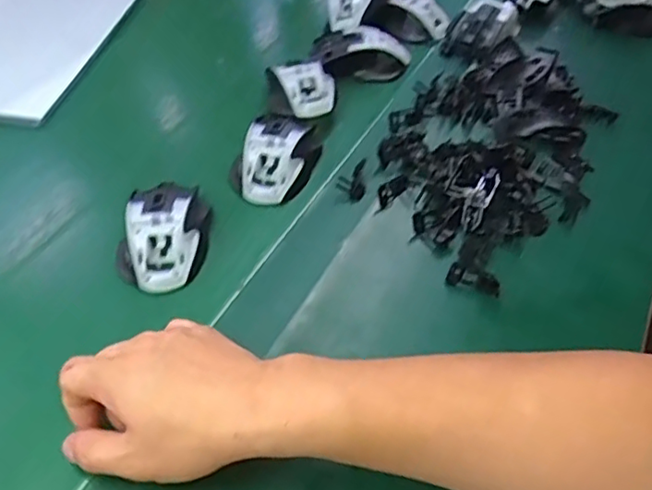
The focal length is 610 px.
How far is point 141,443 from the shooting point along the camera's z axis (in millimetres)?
347

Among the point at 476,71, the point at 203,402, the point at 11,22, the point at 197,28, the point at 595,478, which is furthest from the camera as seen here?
the point at 197,28

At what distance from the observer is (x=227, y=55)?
1211mm

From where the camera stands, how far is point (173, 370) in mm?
360

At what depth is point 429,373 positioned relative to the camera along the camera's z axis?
339mm

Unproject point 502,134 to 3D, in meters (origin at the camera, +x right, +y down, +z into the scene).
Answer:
(0.179, -0.112, 0.614)

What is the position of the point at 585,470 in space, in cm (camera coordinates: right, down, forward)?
(13.3, 11.5, 31.0)

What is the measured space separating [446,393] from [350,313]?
0.16 meters

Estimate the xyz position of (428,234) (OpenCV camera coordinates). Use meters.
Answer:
(0.090, -0.009, 0.533)

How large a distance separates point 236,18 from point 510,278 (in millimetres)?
856

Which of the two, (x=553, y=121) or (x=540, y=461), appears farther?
(x=553, y=121)

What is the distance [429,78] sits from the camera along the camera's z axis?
26.44 inches

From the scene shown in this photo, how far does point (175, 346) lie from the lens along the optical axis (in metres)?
0.38

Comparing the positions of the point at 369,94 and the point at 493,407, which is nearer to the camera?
the point at 493,407

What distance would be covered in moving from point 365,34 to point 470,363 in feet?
1.49

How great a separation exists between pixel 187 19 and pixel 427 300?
86.4 cm

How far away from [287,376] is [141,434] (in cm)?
8.9

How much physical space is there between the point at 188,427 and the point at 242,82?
3.369 feet

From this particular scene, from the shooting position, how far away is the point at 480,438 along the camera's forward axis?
0.32 m

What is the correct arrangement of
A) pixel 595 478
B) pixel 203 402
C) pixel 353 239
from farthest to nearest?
1. pixel 353 239
2. pixel 203 402
3. pixel 595 478

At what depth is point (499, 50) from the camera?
0.68 meters

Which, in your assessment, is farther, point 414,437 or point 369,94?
point 369,94

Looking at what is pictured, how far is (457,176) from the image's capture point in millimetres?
570
